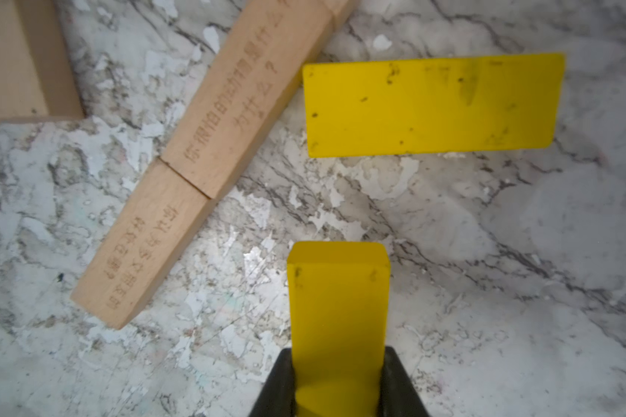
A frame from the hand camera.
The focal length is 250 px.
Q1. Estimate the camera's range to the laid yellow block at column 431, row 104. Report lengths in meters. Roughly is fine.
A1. 0.09 meters

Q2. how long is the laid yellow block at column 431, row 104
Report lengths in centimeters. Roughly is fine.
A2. 9 centimeters

